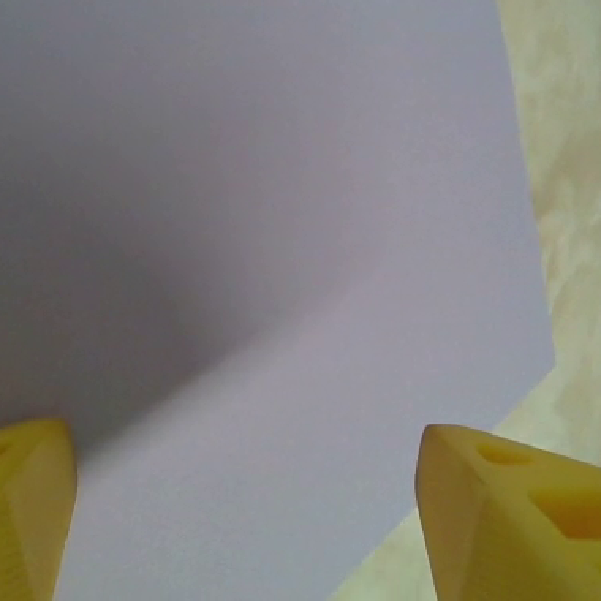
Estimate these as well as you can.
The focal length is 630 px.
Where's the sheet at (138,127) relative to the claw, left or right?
Going by the photo, left.
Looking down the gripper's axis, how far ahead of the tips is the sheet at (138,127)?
I'd say 2.5 centimeters.
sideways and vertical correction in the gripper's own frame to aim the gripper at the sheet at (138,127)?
Move the gripper 1.7 centimeters left and 4.3 centimeters up.
